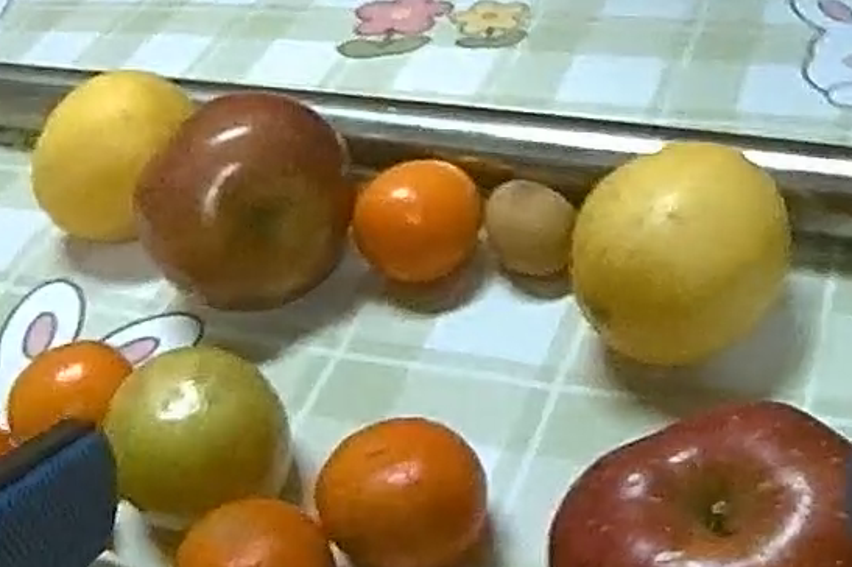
camera-nearest of the dark apple near (246, 200) and the red apple near (706, 566):
The red apple
required jaw opening for the dark apple near (246, 200):
0.06 m
the red apple near (706, 566) to the dark apple near (246, 200) dist:
0.18 m
